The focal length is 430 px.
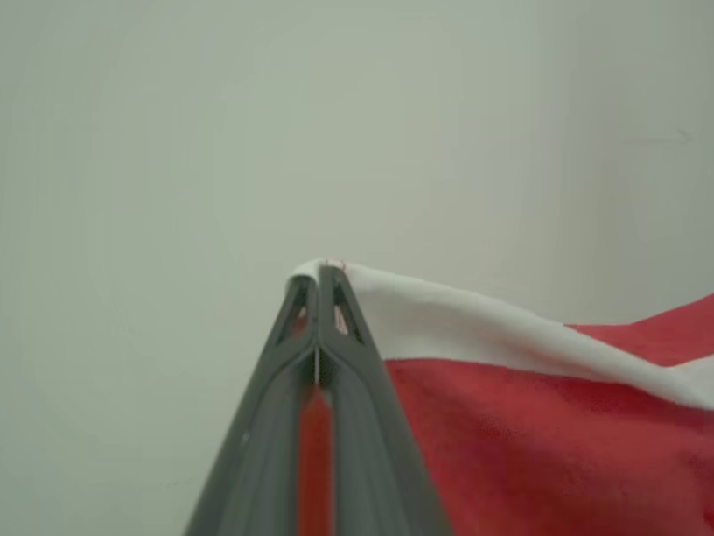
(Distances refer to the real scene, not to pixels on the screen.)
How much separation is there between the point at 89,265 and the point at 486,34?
1.599 ft

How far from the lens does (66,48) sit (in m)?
0.316

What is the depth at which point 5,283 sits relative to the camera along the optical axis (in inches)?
12.01

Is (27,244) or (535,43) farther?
(535,43)

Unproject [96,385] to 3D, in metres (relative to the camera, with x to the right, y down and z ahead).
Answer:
(-0.218, 0.099, 0.341)

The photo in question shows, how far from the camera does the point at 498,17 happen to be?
499mm

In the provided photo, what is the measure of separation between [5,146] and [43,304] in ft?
0.428

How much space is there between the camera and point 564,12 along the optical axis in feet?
1.756

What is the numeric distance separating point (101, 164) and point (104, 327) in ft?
0.452

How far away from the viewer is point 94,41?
32.5 cm

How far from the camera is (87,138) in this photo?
1.068ft

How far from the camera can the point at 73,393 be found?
1.089ft

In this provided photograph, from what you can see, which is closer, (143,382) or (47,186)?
(47,186)

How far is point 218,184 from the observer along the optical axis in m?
0.376

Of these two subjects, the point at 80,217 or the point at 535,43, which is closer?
the point at 80,217

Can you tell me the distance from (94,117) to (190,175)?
91 millimetres

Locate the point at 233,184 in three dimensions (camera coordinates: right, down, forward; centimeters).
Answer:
(-11.5, -7.8, 38.3)

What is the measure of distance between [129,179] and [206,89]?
108 millimetres

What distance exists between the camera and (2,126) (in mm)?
300

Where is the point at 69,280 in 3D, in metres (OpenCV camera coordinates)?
(-0.234, 0.011, 0.324)

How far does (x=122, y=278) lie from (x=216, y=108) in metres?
0.173
